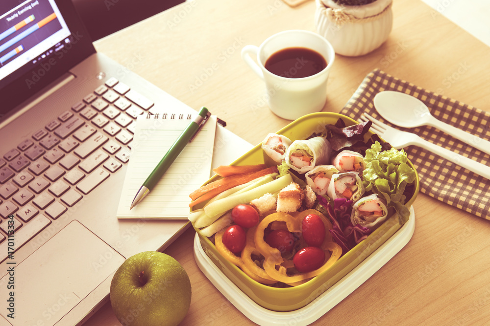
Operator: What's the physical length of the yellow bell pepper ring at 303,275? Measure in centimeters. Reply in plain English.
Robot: The actual length of the yellow bell pepper ring at 303,275 is close to 6.6 cm.
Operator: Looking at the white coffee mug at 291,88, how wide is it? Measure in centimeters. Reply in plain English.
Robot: The span of the white coffee mug at 291,88 from edge to edge is 8.2 cm.
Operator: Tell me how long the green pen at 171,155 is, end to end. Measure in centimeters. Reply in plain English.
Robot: The estimate for the length of the green pen at 171,155 is 13.6 cm.
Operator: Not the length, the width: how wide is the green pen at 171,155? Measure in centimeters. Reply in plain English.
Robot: The green pen at 171,155 is approximately 1.1 cm in width.
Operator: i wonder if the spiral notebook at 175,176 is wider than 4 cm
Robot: yes
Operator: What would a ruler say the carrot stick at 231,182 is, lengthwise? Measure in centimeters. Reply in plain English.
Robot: At its longest, the carrot stick at 231,182 measures roughly 9.1 cm.
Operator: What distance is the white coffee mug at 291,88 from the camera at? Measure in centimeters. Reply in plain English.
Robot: Seen from the camera, the white coffee mug at 291,88 lies at a depth of 68.7 cm.
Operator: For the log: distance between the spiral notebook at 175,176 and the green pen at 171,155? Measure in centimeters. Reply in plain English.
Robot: The direct distance between the spiral notebook at 175,176 and the green pen at 171,155 works out to 2.2 cm.
